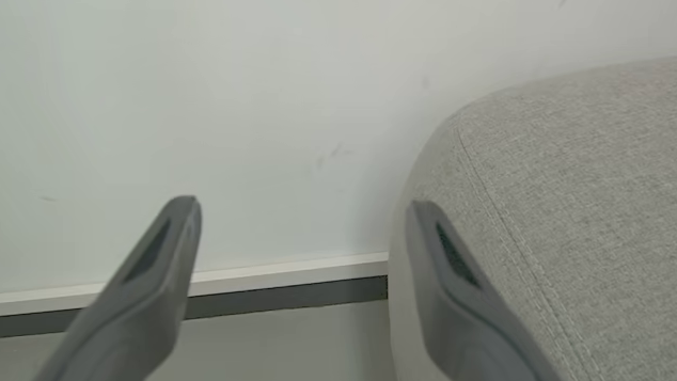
From this vantage point, how far off is the spot at (674, 295) in inches?
Answer: 7.7
Please compute the straight-line distance between the spot at (399, 153) and the spot at (642, 171). Use inches.
Answer: 11.8
how far is it the spot at (506, 339) to the spot at (101, 247)
Use inches.
Answer: 22.5
Is the distance from the camera to the spot at (506, 339) greater than the distance to the spot at (399, 153)?
Answer: No.
Is the spot at (101, 247) nearer the camera than the spot at (642, 171) is?
Answer: No.
How much is the distance from the spot at (238, 329) to the spot at (615, 278) in inches?
Answer: 19.3
